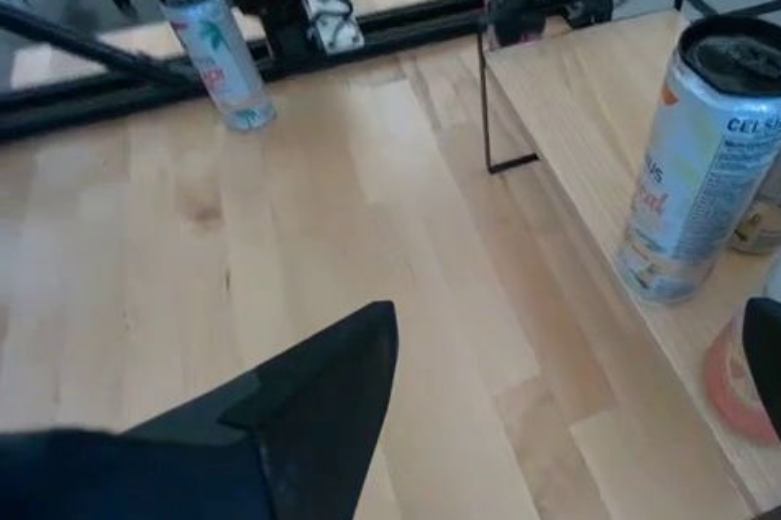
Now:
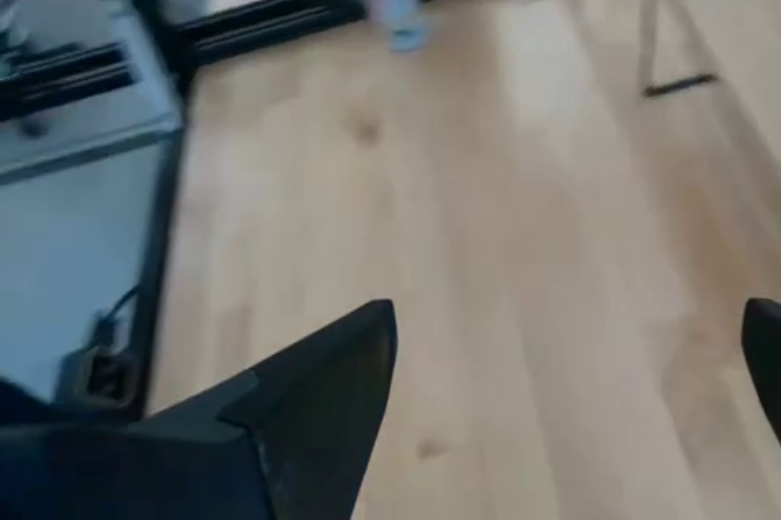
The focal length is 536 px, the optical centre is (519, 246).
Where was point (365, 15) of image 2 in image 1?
[202, 95]
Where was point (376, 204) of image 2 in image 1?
[214, 289]
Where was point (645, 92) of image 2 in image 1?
[488, 168]
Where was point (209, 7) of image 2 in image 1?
[4, 83]
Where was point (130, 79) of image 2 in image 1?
out of view
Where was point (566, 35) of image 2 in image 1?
[412, 116]
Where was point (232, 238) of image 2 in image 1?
[31, 339]
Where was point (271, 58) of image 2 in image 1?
[90, 136]
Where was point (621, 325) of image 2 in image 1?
[472, 393]
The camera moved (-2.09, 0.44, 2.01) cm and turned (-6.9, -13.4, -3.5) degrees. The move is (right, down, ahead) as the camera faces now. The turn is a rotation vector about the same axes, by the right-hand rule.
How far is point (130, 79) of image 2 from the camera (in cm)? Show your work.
Same point in image 1: out of view, so can't triangulate
Estimated depth ≈ 67.7 cm
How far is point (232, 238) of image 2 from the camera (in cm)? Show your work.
Same point in image 1: (31, 339)
Lens distortion: small
Without the rotation = (31, 339) rotated by (6.9, 13.4, 3.5) degrees = (224, 243)
Disparity in x = 224 - 232 = -8 px, too small to triangulate
Estimated depth ≈ 53.5 cm
